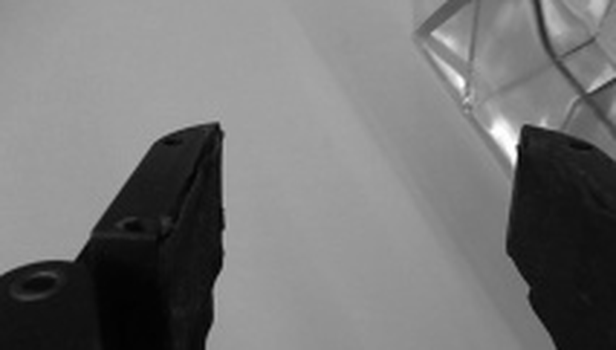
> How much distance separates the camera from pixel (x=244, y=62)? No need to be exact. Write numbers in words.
Twenty-seven centimetres
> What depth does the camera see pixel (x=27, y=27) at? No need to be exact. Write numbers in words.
Thirty centimetres
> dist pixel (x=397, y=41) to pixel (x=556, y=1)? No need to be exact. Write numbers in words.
Six centimetres
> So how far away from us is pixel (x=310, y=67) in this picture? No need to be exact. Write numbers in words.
Twenty-six centimetres
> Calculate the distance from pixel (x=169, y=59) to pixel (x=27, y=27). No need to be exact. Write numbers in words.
Eight centimetres
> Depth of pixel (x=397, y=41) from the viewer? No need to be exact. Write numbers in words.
Twenty-six centimetres
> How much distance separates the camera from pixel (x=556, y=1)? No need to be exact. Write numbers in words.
Twenty-four centimetres
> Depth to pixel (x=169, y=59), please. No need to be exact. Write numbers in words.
Twenty-eight centimetres
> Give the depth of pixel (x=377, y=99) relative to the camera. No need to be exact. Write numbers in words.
Twenty-five centimetres
